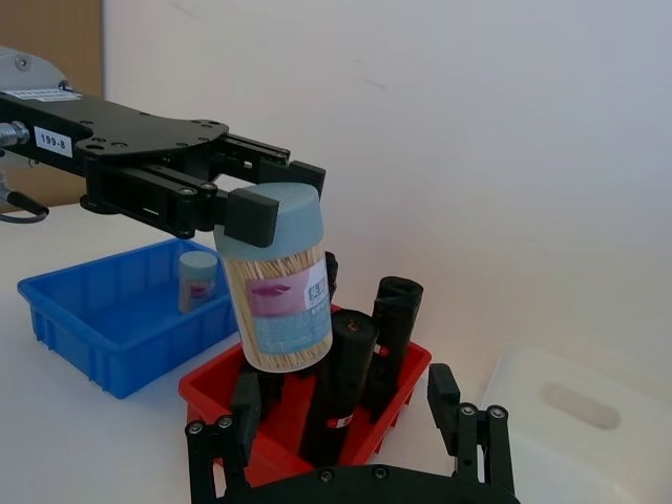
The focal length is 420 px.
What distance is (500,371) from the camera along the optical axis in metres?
0.454

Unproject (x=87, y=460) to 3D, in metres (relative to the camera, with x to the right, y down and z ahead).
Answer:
(-0.219, 0.184, 0.363)

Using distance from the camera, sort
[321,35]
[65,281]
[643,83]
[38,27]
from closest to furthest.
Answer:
[643,83] → [65,281] → [321,35] → [38,27]

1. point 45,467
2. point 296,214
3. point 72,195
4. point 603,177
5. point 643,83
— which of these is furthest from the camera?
point 72,195

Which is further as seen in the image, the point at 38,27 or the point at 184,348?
the point at 38,27

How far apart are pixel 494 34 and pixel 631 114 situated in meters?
0.166

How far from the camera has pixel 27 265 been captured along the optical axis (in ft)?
1.996

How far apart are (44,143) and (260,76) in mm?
497

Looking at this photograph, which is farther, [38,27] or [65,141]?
[38,27]

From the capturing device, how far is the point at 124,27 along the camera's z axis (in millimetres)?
749

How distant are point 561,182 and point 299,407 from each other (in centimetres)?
38.6

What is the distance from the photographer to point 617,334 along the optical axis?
46.6cm

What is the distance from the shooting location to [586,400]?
444 mm

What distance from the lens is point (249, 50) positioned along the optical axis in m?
0.627

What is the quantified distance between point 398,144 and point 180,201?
441 mm

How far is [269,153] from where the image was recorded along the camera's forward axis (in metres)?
0.210

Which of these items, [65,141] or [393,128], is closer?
[65,141]

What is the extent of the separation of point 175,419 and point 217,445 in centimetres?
31.9

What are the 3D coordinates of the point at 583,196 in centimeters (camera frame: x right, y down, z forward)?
(27.3, -6.1, 45.0)

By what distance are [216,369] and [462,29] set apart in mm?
459

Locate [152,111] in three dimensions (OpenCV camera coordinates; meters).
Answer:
(-0.340, -0.263, 0.768)

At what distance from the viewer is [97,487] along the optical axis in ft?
1.129

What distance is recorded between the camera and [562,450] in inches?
18.21
